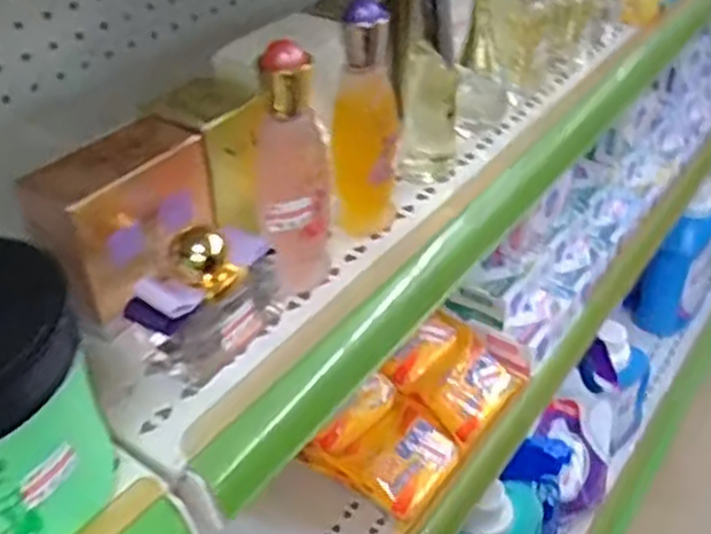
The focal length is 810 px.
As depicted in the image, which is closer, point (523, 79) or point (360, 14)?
point (360, 14)

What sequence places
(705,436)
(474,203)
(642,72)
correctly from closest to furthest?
(474,203)
(642,72)
(705,436)

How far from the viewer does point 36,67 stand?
0.624m

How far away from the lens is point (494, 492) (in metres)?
0.798

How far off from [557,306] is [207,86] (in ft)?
1.606

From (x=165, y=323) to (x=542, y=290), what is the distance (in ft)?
1.731

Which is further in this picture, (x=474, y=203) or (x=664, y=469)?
(x=664, y=469)

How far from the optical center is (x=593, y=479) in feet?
3.642

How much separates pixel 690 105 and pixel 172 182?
3.034ft

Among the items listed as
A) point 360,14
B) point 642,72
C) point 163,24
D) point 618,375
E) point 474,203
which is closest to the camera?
point 360,14

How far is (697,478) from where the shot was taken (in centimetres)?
171.4

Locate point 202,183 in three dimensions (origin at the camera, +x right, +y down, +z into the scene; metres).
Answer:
(-0.080, -0.044, 0.420)

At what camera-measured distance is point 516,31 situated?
577 millimetres

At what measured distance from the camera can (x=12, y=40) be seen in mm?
595

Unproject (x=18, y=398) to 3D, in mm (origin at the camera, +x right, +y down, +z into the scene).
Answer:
(-110, 43, 265)

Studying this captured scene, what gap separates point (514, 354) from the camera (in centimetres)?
77.7

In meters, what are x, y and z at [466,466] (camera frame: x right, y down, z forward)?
(0.092, 0.166, 0.682)

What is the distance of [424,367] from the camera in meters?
0.729

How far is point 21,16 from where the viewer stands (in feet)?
1.955

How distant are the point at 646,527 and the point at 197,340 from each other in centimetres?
160.5

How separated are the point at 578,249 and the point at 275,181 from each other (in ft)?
1.864

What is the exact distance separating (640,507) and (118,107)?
1.430m

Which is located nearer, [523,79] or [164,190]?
[164,190]
